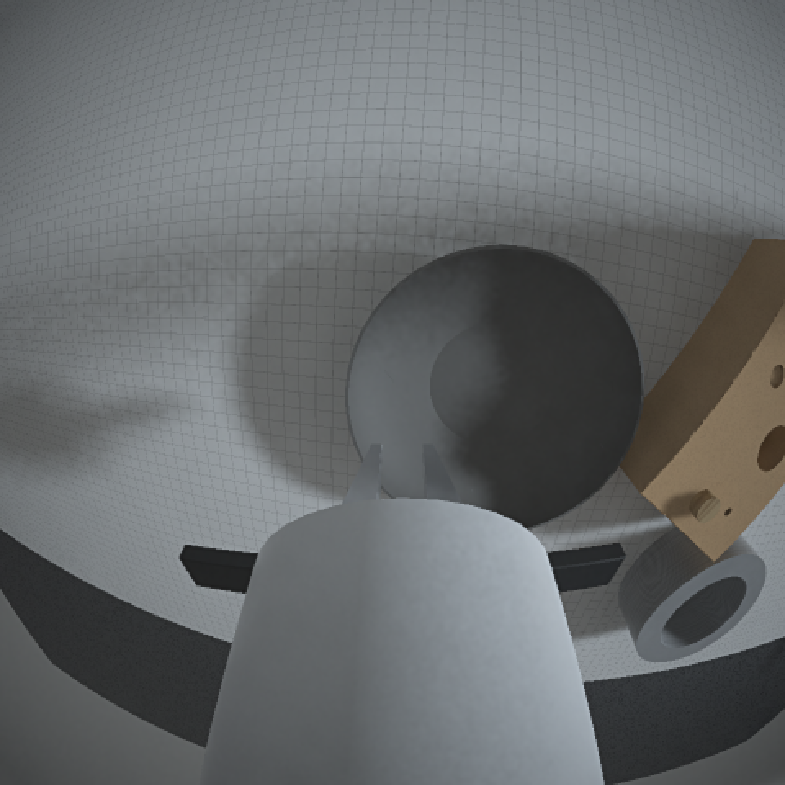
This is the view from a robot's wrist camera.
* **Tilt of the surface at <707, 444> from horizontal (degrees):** 0
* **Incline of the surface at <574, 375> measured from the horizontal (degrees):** 24
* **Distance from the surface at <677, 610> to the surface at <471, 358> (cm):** 28
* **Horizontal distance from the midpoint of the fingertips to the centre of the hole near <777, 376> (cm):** 19
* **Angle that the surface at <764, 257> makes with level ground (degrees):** 90
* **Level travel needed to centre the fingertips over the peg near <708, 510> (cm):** 16
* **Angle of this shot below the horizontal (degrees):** 70
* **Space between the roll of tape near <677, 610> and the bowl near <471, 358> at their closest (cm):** 10
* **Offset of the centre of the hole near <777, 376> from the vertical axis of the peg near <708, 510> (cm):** 8
